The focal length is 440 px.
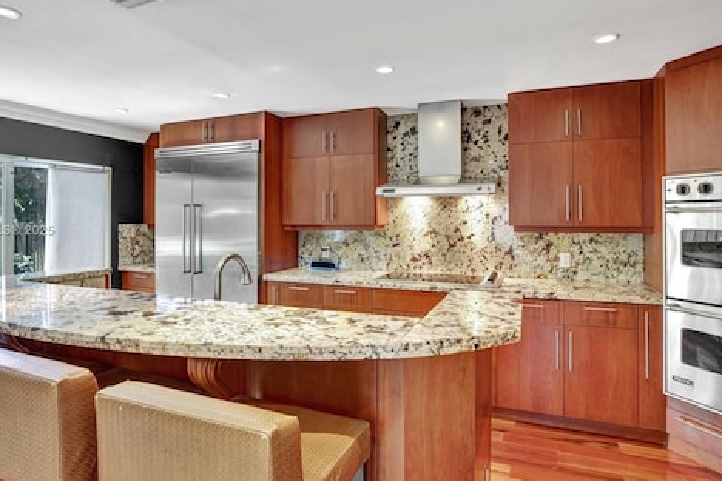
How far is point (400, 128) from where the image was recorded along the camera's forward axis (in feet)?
13.3

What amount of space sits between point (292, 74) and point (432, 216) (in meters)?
1.76

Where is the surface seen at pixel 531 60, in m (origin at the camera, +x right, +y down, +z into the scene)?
(1.04, -1.10, 2.67)

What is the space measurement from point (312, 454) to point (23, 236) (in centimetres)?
408

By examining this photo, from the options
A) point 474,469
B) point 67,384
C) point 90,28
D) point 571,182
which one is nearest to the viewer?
point 67,384

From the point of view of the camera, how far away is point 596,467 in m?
2.53

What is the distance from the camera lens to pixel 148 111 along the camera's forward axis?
387 centimetres

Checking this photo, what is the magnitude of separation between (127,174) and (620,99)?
4.87 m

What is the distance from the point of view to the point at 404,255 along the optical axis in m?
4.02

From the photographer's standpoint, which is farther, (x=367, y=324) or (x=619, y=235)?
(x=619, y=235)

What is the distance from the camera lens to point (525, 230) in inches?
135

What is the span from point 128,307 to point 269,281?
206cm

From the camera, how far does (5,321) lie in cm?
146

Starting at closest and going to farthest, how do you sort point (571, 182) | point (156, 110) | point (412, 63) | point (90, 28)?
point (90, 28) → point (412, 63) → point (571, 182) → point (156, 110)

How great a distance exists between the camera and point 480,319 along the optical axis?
1475mm

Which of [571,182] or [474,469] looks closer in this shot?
[474,469]

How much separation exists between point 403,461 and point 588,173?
261 cm

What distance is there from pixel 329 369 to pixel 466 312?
0.54 metres

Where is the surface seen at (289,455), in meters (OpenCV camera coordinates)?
(-0.15, 0.45, 0.93)

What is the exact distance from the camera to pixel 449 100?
11.7 ft

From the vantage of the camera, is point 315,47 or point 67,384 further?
point 315,47

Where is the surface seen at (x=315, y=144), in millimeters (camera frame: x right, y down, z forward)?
(-425, -897, 4011)

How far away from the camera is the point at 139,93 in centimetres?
330
